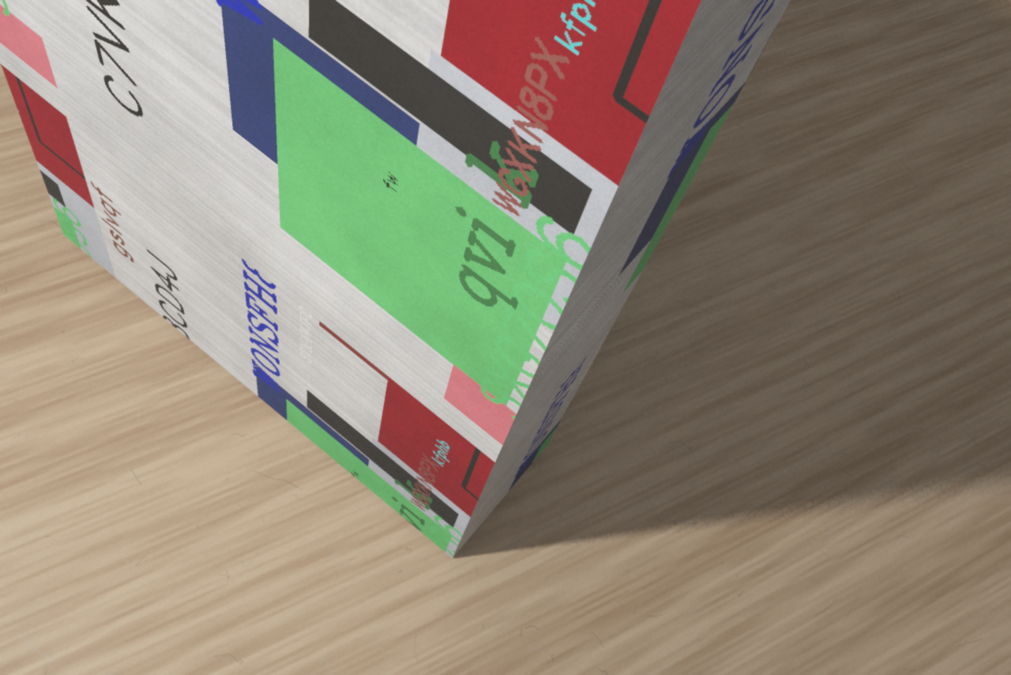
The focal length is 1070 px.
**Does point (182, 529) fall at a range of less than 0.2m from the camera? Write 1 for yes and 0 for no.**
0

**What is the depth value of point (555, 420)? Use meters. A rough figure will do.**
Around 0.37m.

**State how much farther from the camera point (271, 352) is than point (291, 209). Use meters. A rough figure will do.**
By about 0.08m.

